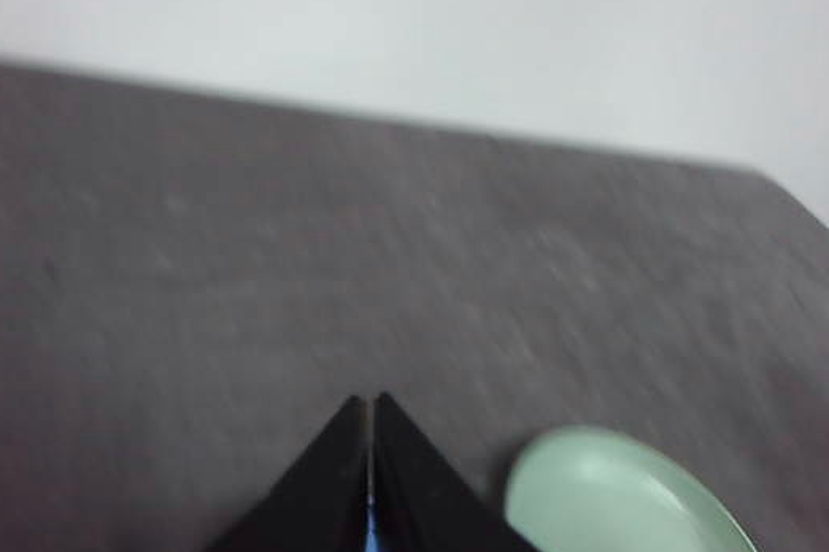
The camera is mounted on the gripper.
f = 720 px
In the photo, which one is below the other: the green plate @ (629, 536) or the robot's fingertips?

the green plate @ (629, 536)

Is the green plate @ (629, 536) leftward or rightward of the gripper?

right

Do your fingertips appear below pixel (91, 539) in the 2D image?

no

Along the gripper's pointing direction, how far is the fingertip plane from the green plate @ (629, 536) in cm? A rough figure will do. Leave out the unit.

29

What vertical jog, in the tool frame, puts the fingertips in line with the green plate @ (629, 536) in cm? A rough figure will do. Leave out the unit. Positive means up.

-29

